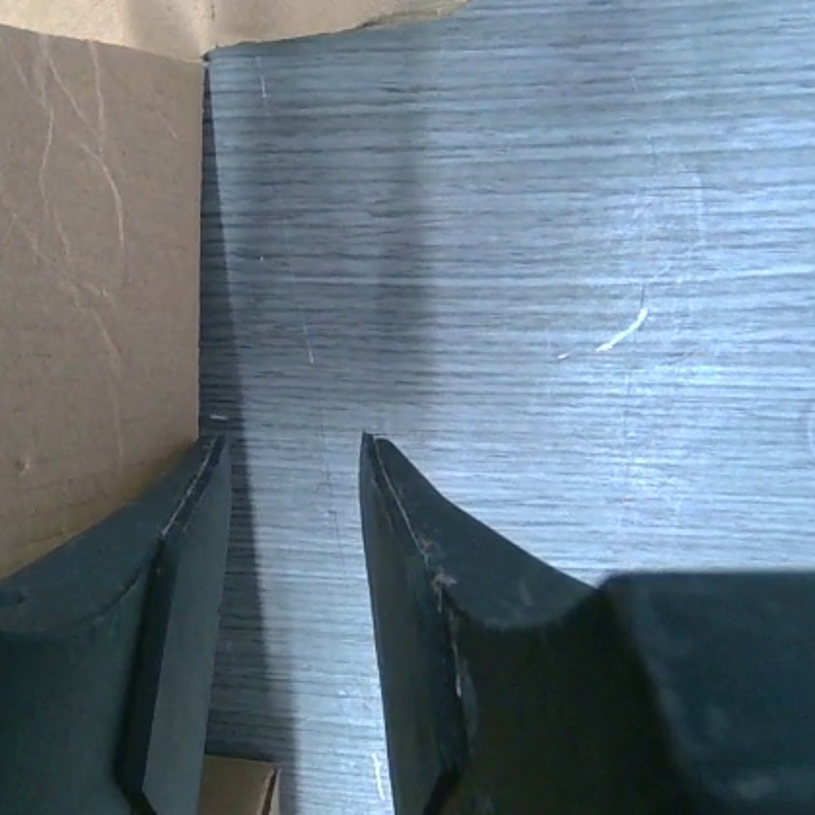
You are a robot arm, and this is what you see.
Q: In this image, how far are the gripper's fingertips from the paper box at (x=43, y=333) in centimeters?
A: 5.2 cm
